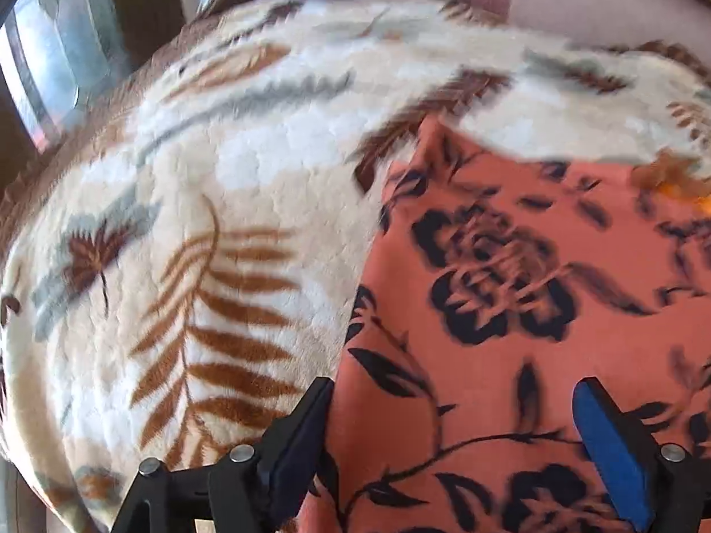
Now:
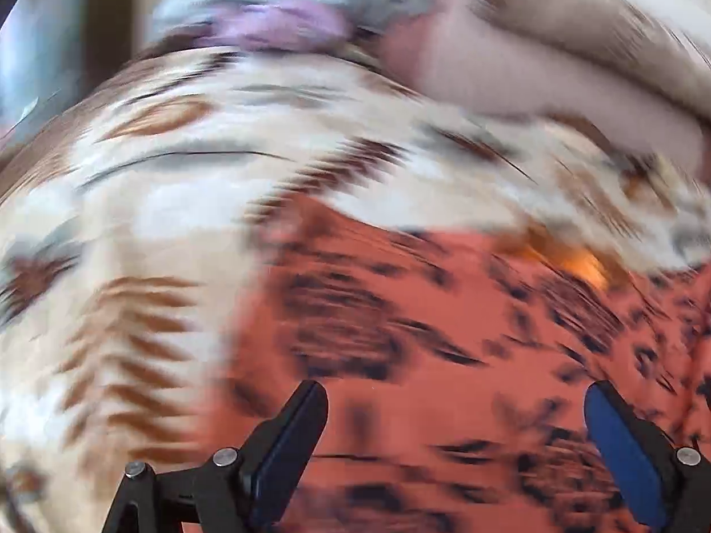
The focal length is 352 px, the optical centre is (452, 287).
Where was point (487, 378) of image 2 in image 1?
[660, 330]
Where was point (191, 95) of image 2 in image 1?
[262, 41]
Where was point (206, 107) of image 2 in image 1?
[282, 50]
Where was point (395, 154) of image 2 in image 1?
[506, 81]
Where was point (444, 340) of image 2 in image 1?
[611, 287]
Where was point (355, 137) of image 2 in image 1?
[458, 64]
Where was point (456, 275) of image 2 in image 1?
[608, 210]
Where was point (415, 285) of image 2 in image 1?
[567, 222]
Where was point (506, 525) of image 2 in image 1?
hidden
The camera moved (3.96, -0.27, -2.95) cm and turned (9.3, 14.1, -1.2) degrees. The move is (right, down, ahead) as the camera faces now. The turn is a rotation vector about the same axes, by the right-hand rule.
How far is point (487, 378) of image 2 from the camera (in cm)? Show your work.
Match in image 1: (660, 330)
Lens distortion: too large to triangulate
Estimated depth ≈ 18.8 cm
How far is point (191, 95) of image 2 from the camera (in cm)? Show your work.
Match in image 1: (262, 41)
Lens distortion: too large to triangulate
Estimated depth ≈ 32.3 cm
